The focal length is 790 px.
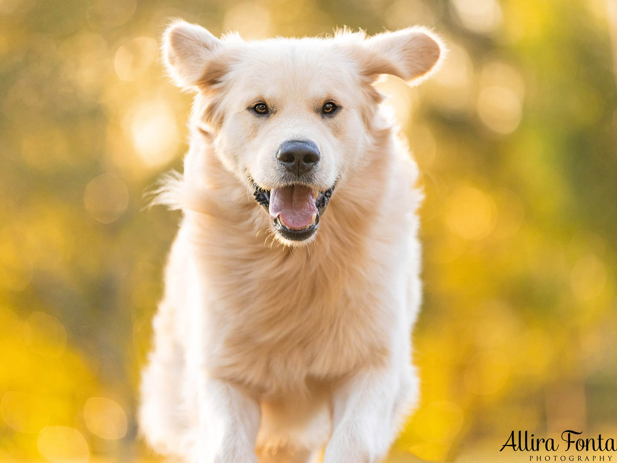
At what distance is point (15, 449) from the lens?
15170mm

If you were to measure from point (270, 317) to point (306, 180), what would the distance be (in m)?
0.91

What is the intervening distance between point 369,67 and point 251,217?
43.8 inches

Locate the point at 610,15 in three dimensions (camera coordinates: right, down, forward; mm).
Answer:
(4877, -3492, 12814)

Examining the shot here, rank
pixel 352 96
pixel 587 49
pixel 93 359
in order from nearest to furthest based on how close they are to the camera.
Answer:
pixel 352 96 → pixel 587 49 → pixel 93 359

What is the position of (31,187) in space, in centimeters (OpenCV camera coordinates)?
(-483, -77, 1370)

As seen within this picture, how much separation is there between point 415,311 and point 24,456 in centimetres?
1151

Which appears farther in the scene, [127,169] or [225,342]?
[127,169]

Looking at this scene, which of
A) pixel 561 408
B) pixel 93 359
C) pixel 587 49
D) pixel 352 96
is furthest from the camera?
pixel 561 408

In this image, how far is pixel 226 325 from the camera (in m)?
4.47

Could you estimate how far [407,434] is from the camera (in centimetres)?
1629

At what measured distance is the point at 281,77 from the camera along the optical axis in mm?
4182

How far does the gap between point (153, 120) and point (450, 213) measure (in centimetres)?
778

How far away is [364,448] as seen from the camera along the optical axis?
158 inches

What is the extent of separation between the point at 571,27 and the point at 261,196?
34.7 feet

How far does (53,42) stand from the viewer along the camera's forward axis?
14.0 m

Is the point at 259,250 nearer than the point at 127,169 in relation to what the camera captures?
Yes

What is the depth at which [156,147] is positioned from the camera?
1307 centimetres

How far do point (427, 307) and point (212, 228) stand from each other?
521 inches

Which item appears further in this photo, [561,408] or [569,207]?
[561,408]

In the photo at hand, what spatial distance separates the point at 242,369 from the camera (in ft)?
14.5

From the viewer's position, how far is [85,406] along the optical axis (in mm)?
18496

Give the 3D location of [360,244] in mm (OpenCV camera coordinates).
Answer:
(298, 73, 4524)
